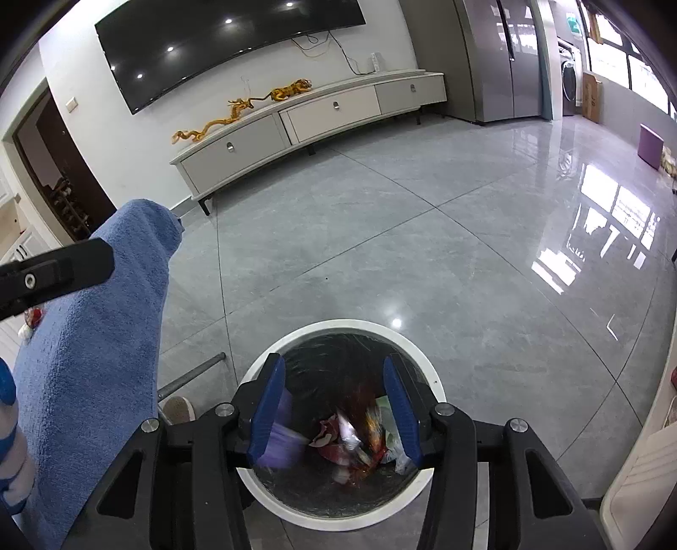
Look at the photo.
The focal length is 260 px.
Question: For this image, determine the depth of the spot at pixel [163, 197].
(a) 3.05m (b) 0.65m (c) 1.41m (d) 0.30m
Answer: c

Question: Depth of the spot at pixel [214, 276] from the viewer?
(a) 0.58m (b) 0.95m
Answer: b

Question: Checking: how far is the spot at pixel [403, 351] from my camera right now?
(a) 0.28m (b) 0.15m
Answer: a

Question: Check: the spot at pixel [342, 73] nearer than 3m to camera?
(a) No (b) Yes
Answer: b

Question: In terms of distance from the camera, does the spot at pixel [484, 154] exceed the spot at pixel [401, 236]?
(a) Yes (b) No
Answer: a

